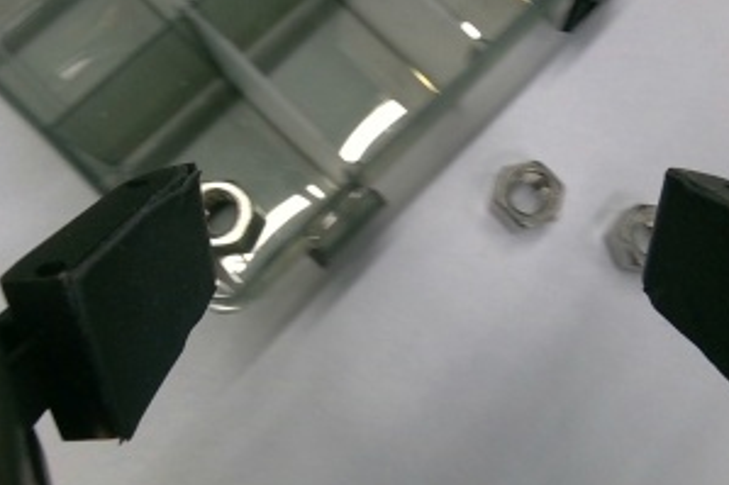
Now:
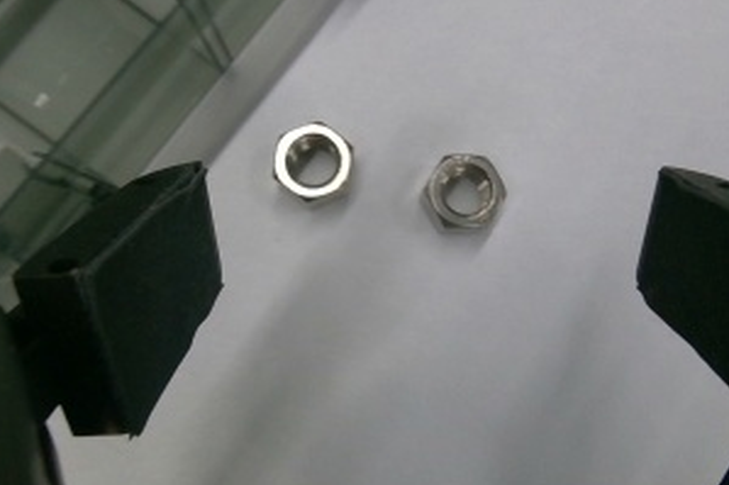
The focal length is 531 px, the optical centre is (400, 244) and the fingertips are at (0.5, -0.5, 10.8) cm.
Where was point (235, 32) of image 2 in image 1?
[476, 77]
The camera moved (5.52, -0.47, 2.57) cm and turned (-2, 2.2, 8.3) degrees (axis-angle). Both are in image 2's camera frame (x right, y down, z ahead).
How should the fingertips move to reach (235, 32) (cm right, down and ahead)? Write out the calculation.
In image 1: (476, 77)
Lens distortion: small
Corrected for the turn = (476, 77) rotated by (2, -2.2, -8.3) degrees = (430, 49)
Parallax in x = 430 − 235 = 195 px
Pixels from centre = 430 − 400 = 30 px
Depth = (focal length × move right − pixels from centre × move ahead) ÷ parallax = (531 × 5.52 − 30 × 2.57) ÷ 195 = (2931.12 − 77.1) ÷ 195 = 2854.02 ÷ 195 = 14.6 cm
Right of the camera = (x − centre x) × depth ÷ focal length = (235 − 400) × 14.6 ÷ 531 = -4.5 cm
Down from the camera = (y − centre y) × depth ÷ focal length = (32 − 244) × 14.6 ÷ 531 = -5.8 cm
From the fingertips = (right, down, depth) − fingertips = (-4.5, -5.8, 14.6) − (0.5, -0.5, 10.8) = (-5.0, -5.3, 3.8) cm
Between the fingers? no
